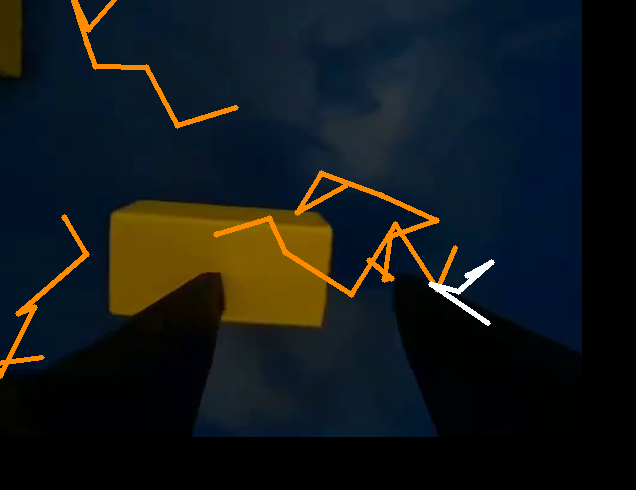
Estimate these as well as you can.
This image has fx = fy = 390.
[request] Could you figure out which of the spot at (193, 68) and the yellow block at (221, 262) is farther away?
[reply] spot at (193, 68)
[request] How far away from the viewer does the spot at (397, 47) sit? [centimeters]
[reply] 13.4
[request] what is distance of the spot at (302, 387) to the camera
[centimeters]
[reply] 14.9
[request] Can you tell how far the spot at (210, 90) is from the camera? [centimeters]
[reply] 13.2
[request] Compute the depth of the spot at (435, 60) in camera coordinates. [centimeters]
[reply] 13.5
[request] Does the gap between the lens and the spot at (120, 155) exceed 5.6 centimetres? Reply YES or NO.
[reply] YES
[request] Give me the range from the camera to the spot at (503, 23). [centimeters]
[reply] 13.5
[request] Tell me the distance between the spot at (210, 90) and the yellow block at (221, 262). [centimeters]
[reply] 6.0
